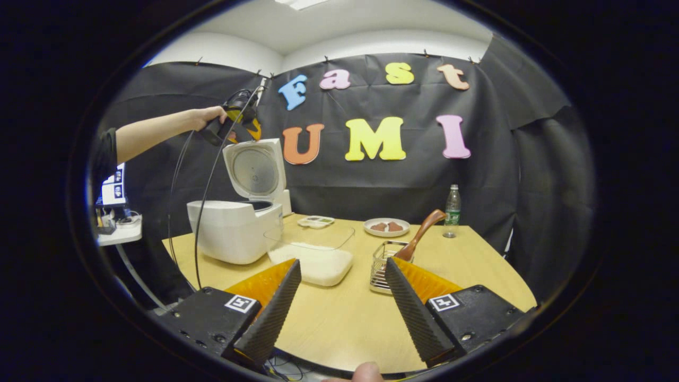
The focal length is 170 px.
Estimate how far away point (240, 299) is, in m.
0.061
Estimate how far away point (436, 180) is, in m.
0.825
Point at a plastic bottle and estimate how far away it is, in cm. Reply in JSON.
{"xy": [451, 208], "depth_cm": 56.0}
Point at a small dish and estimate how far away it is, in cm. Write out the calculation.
Pixel: (315, 221)
Opposite edges: (297, 222), (334, 222)
Size in the image = 334 − 297 = 37 px
Physical size ≈ 18.6 cm
Depth = focal length × physical size ÷ size in the image = 170 × 18.6 ÷ 37 = 85.5 cm
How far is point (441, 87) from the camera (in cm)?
74.9
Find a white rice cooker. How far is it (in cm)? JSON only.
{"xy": [233, 231], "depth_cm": 33.2}
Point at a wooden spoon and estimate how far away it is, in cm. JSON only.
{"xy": [422, 232], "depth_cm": 32.4}
